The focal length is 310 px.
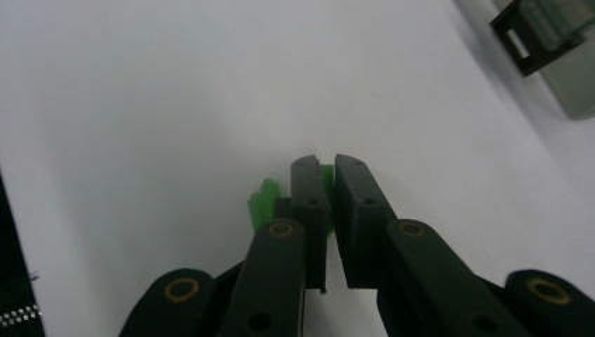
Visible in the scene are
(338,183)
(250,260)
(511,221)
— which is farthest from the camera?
(511,221)

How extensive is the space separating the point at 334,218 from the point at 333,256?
1.7 cm

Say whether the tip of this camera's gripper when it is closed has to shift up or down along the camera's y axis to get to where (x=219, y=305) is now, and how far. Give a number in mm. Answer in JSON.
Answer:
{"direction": "down", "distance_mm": 21}

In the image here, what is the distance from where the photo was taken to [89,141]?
12.8 centimetres

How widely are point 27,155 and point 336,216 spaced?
131mm

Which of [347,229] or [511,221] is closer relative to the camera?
[347,229]

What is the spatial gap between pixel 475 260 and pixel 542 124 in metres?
0.063

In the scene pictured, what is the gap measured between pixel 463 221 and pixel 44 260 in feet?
0.546

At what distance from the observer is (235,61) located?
5.22 inches

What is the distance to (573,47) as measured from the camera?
0.333 ft

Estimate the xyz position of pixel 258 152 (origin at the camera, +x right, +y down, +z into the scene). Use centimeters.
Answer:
(-1.6, -0.6, 12.6)

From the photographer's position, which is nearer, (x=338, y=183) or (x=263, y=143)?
(x=338, y=183)

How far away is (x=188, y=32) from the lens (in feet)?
0.443

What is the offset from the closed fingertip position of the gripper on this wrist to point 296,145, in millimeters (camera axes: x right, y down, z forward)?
(-9, -16, 13)

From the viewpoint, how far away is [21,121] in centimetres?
13.0

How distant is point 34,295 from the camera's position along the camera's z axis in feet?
0.387

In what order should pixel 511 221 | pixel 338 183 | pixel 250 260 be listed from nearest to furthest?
pixel 250 260 < pixel 338 183 < pixel 511 221

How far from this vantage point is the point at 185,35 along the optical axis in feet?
0.442

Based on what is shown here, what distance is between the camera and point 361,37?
0.436 ft

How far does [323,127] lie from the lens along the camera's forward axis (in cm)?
12.7

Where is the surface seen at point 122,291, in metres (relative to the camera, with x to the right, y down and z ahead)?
(-0.068, 0.048, 0.118)

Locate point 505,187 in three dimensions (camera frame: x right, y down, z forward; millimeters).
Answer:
(83, 8, 121)

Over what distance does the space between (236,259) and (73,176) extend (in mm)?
76

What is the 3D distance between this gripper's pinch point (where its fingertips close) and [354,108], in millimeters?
38

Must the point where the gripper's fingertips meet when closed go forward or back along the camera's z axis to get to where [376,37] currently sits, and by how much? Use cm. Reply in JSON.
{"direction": "forward", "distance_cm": 2.0}

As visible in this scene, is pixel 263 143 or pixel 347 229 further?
pixel 263 143

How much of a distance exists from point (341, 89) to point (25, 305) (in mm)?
151
